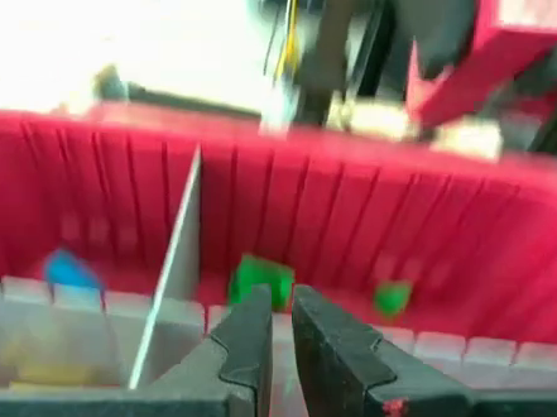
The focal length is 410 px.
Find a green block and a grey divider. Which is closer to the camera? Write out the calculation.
Green block: at (390, 298), depth ≈ 47.3 cm
Grey divider: at (163, 311), depth ≈ 25.1 cm
Depths: 25.1 < 47.3
Closer: grey divider
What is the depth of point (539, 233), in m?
0.37
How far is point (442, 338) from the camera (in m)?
0.46
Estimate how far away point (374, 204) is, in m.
0.39
